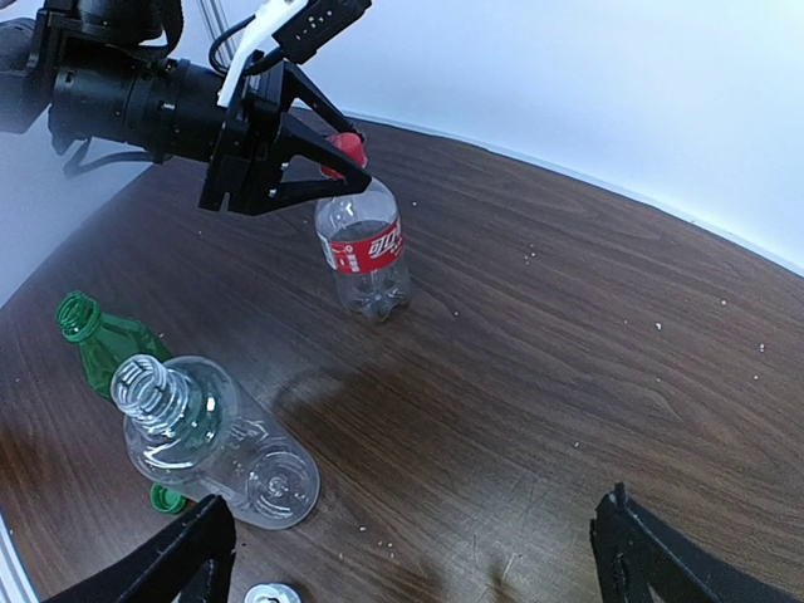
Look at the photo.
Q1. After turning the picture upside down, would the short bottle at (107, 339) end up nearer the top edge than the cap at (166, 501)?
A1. no

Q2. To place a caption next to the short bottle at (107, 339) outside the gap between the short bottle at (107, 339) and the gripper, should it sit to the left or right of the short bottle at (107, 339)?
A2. left

